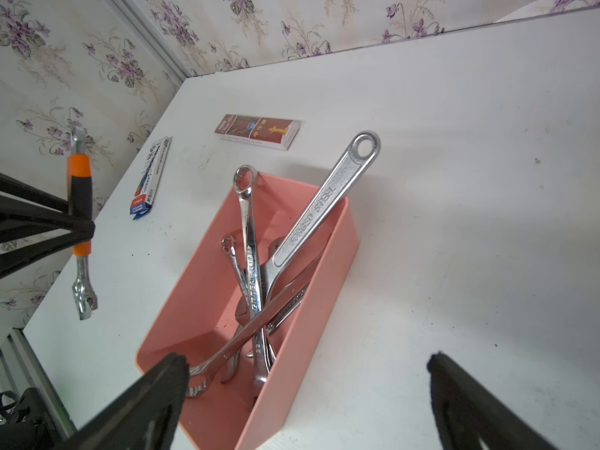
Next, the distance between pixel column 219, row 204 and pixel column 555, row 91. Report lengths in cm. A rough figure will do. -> 47
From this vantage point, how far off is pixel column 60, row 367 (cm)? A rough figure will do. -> 44
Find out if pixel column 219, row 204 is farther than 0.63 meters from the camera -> No
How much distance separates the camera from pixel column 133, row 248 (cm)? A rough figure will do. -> 49
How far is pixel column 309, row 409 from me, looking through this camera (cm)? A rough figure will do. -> 25
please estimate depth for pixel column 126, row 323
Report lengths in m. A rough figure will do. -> 0.41
